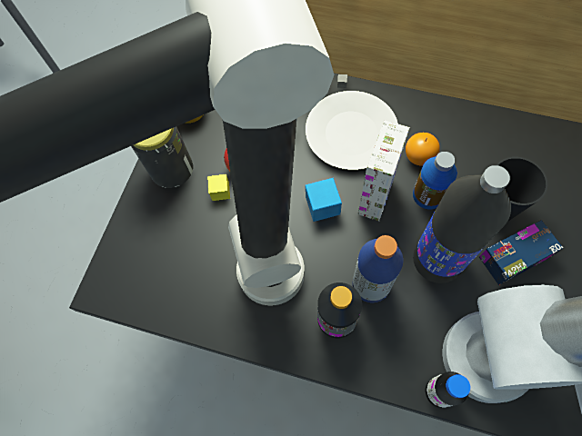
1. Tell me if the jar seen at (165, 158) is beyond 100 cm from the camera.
no
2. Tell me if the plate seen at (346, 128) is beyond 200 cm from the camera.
no
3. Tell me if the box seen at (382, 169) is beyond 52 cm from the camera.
yes
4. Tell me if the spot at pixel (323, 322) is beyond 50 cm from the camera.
yes
